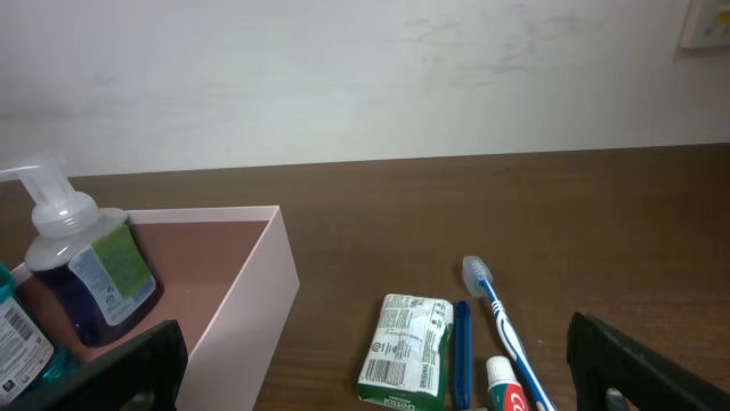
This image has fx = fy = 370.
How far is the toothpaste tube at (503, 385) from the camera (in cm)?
23.4
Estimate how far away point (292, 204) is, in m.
0.526
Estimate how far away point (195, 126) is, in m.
0.641
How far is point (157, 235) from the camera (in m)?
0.354
